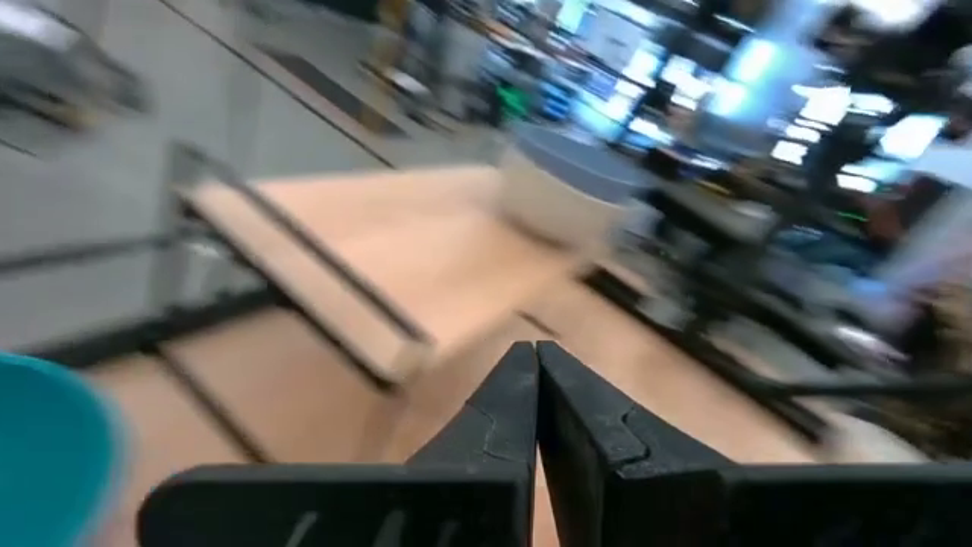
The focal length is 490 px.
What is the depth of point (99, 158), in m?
1.837
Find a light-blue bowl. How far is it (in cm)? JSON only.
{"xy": [63, 442], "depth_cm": 26.5}
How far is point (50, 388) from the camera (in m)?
0.265
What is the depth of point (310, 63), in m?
3.459
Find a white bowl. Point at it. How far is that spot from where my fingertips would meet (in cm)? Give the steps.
Where the fingertips would meet: pixel (536, 365), depth: about 11.0 cm
White bowl: pixel (571, 183), depth: about 45.1 cm
Ahead = object depth - fingertip depth = 45.1 - 11.0 = 34.1 cm
Right of the fingertips: about 6.4 cm
Down from the fingertips: about -10.7 cm
Distance = sqrt(ahead^2 + right^2 + down^2) = sqrt(34.1^2 + 6.4^2 + (-10.7)^2) = 36.3 cm
